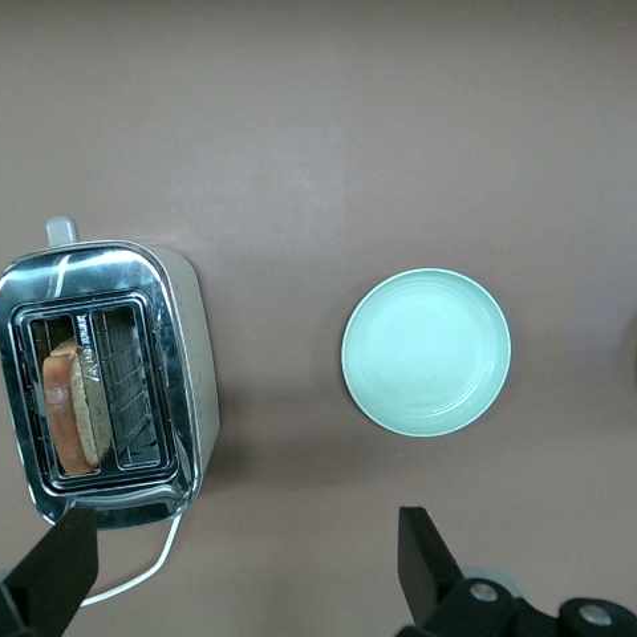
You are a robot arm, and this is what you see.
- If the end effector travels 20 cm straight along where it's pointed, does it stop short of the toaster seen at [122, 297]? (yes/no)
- Yes
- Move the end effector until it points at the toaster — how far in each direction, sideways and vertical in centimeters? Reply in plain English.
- Just 12.0 cm to the left and 6.1 cm up.
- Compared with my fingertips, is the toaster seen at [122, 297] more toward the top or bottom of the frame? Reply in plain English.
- The toaster seen at [122, 297] is nearer the top of the frame than the fingertips.
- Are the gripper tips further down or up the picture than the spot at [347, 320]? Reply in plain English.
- In the picture, the gripper tips appear further down.
